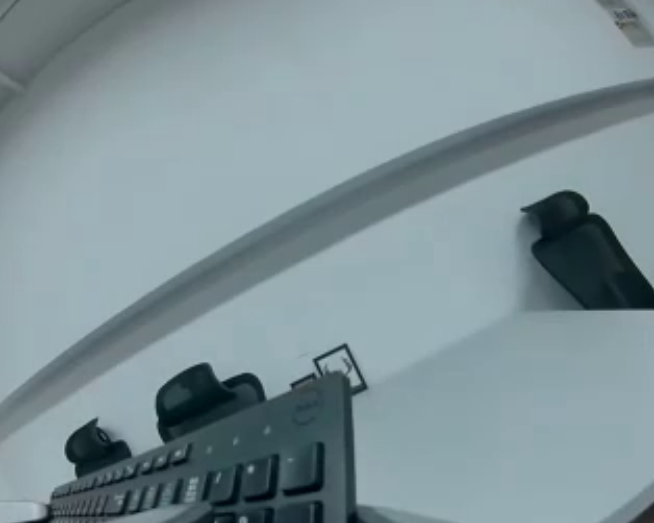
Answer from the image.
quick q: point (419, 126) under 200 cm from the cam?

yes

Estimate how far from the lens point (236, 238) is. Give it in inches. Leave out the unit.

36.6

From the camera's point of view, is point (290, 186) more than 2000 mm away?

no

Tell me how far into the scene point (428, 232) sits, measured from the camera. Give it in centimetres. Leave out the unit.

99.2

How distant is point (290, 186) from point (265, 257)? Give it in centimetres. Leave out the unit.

23.0

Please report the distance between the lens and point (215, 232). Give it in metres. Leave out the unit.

0.949

